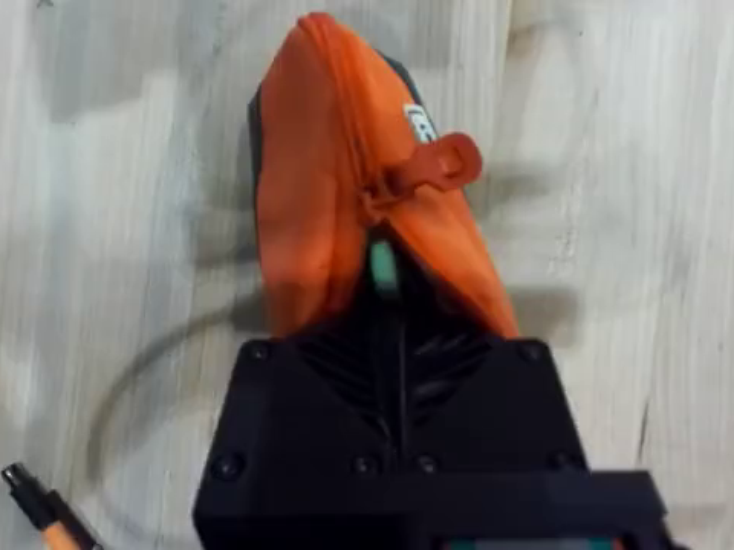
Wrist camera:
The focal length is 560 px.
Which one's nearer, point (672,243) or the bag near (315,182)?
The bag near (315,182)
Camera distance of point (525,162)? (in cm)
About 27.1 cm
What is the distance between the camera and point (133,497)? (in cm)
About 27.2 cm
